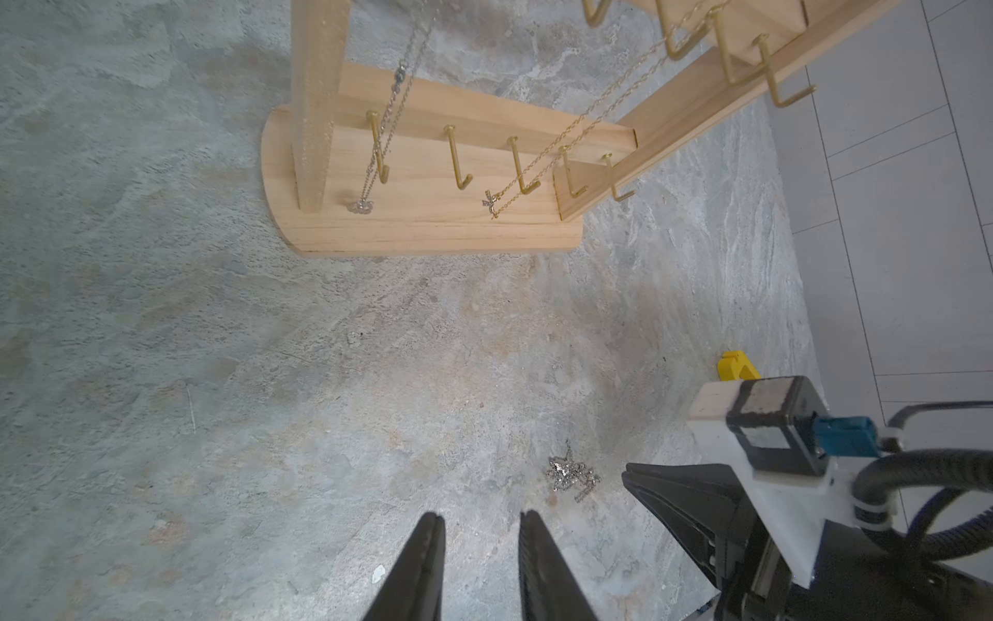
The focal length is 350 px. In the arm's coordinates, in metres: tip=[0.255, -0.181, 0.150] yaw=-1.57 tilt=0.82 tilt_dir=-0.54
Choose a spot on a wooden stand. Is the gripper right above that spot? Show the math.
Wooden stand: pixel (425, 218)
Spot straight below the gripper: (373, 458)
Gap right in the image ~ 0.023 m
Gap up in the image ~ 0.149 m
Image right, in the arm's axes = (cos(yaw), sin(yaw)) = (cos(-1.57), sin(-1.57)) = (0.001, -1.000)
Image up, in the arm's axes = (-sin(yaw), cos(yaw)) = (1.000, 0.001)
Move = gap right * image right + gap up * image up = 0.023 * (0.001, -1.000) + 0.149 * (1.000, 0.001) = (0.149, -0.023) m
Target = tip + move = (0.255, -0.181) + (0.149, -0.023) = (0.404, -0.204) m
Length of the move = sqrt(0.149**2 + (-0.023)**2) = 0.151 m
Lined up (within 0.02 m)? 0.151 >= 0.02, so no
